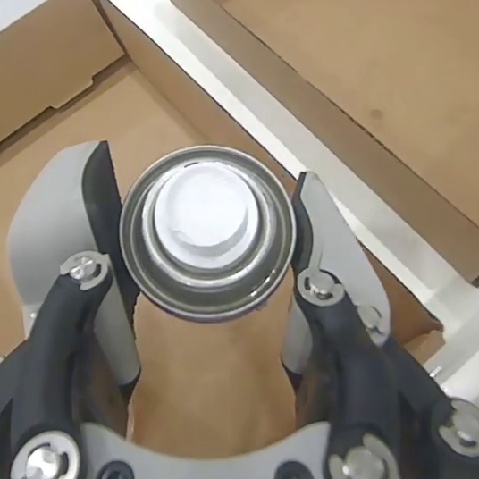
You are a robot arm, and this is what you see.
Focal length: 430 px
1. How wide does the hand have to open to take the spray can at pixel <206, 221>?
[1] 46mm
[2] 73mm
1
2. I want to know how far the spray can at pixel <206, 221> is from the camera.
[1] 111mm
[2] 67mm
1
